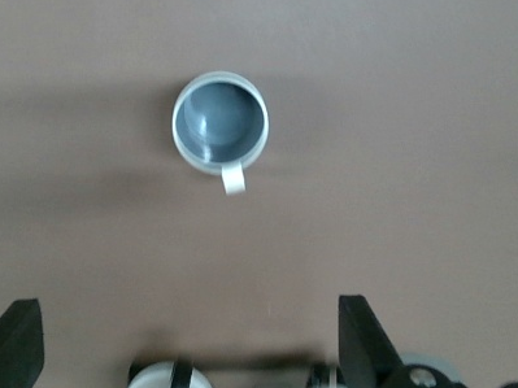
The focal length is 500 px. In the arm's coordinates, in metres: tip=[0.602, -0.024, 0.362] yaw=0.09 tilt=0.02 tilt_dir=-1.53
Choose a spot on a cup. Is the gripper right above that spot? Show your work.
Cup: pixel (220, 122)
Where the gripper would land: (210, 135)
Gap right in the image ~ 0.010 m
Gap up in the image ~ 0.013 m
Image right, in the arm's axes = (cos(yaw), sin(yaw)) = (cos(0.09), sin(0.09)) = (0.996, 0.090)
Image up, in the arm's axes = (-sin(yaw), cos(yaw)) = (-0.090, 0.996)
Move = gap right * image right + gap up * image up = 0.010 * (0.996, 0.090) + 0.013 * (-0.090, 0.996) = (0.009, 0.014) m
Goal = tip + move = (0.602, -0.024) + (0.009, 0.014) = (0.611, -0.010) m
Length of the move = sqrt(0.009**2 + 0.014**2) = 0.017 m
Lined up (within 0.02 m)? 0.017 < 0.02, so yes
